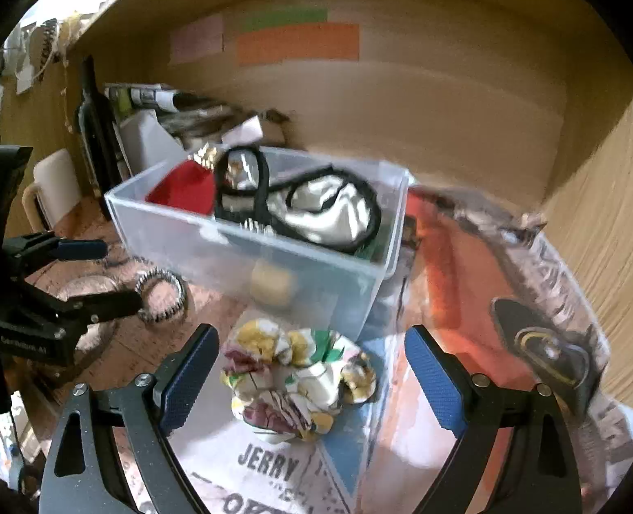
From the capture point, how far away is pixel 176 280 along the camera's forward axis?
0.203 meters

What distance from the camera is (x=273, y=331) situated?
15.1 centimetres

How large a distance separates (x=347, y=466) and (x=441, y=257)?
0.219 metres

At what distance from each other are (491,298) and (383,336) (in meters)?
0.126

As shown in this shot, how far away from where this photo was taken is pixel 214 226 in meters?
0.142

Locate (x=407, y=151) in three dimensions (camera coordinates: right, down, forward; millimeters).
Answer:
(132, -154, 328)

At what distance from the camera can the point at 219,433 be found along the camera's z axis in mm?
109

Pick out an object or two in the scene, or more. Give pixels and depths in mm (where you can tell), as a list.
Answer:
- beaded bracelet (159, 293)
- clear plastic bin (195, 240)
- white mug (52, 188)
- floral scrunchie (297, 383): 123 mm
- dark bottle (92, 122)

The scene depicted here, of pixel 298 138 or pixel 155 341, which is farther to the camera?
pixel 298 138

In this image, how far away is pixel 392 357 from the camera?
0.514ft

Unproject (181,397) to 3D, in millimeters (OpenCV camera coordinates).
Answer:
(-45, 47, 66)

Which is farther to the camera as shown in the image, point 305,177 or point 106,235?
point 106,235

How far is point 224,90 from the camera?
0.359 metres

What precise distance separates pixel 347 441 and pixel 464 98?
15.29 inches

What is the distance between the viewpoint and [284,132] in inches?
14.89

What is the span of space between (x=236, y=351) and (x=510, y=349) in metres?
0.209

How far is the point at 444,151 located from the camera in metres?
0.305

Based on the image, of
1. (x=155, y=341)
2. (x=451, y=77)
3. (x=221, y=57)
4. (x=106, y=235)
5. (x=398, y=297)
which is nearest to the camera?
(x=155, y=341)
